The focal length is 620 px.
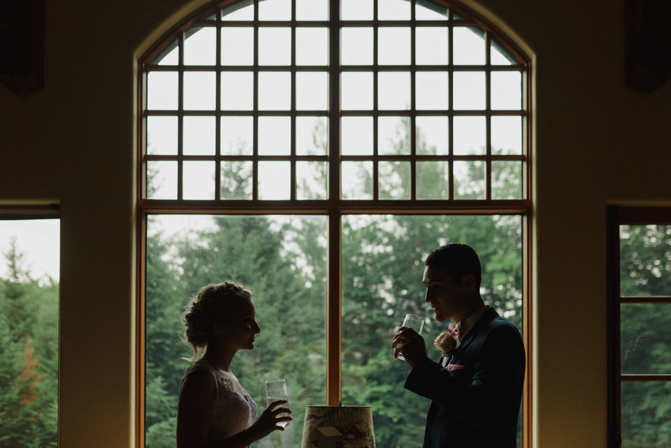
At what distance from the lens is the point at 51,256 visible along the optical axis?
3.40 meters

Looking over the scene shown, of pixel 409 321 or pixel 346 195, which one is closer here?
pixel 409 321

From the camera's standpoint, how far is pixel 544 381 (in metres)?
3.28

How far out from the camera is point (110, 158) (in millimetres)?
3348

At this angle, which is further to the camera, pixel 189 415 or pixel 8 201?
pixel 8 201

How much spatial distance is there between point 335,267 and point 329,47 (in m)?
1.24

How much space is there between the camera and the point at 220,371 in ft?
7.72

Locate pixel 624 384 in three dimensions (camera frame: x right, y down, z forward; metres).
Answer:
(1.55, 0.86, 3.35)

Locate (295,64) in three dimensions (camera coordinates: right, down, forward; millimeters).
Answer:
(-227, -902, 3531)

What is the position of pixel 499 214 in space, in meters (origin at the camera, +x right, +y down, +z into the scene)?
(0.91, -0.05, 3.48)

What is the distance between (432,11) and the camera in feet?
11.7

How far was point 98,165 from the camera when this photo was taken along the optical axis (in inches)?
132

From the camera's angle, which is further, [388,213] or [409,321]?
[388,213]

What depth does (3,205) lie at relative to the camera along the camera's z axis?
339cm

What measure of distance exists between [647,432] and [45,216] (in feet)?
11.3

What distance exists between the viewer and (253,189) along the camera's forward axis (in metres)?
3.47

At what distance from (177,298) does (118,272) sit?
346mm

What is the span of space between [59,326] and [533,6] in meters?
3.08

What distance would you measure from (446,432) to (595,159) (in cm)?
190

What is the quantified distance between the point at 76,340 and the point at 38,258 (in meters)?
0.52

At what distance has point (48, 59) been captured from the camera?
133 inches
